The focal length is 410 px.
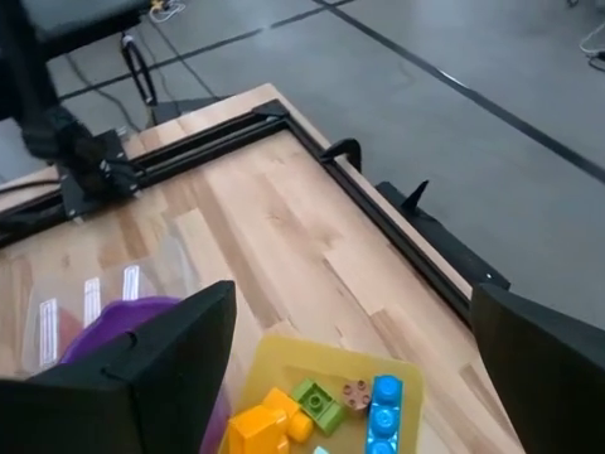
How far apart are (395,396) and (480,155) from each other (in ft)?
5.829

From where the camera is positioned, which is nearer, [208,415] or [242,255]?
[208,415]

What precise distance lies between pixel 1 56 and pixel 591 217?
192.4cm

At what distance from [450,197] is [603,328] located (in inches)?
29.54

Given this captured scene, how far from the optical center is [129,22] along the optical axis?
101.2 cm

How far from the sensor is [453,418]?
0.450 meters

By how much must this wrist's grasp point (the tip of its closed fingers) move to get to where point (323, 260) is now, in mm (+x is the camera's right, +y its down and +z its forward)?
(17, 30, 503)

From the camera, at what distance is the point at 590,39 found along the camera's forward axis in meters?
2.463

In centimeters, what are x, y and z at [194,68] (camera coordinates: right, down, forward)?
(-72.8, -107.2, 281.5)

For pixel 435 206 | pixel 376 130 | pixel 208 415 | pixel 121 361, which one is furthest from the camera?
pixel 376 130

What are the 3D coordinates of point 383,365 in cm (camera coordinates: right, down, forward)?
(8.9, 15.1, 44.7)

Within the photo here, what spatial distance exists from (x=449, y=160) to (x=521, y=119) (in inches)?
19.83

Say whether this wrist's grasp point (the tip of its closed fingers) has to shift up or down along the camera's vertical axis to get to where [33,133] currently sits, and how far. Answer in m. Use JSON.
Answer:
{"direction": "up", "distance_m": 0.158}

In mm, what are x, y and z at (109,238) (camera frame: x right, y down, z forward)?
(-319, 20, 690)

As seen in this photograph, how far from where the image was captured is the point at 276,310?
0.566 metres

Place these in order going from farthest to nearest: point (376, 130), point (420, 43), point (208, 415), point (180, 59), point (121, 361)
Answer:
point (180, 59) > point (420, 43) > point (376, 130) > point (208, 415) > point (121, 361)

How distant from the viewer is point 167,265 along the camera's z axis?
63.9cm

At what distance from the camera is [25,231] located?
70.8 centimetres

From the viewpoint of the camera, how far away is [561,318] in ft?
0.266

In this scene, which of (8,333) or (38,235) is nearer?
(8,333)

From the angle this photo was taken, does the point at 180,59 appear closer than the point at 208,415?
No

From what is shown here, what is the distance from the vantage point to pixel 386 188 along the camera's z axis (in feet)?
3.858

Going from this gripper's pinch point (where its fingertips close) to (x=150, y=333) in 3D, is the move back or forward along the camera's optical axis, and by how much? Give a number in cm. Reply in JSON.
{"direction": "back", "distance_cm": 3.4}

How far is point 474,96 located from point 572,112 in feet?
1.628

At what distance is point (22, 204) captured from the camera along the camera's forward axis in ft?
2.455

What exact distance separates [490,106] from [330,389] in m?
2.140

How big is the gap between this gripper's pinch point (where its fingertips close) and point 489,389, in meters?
0.443
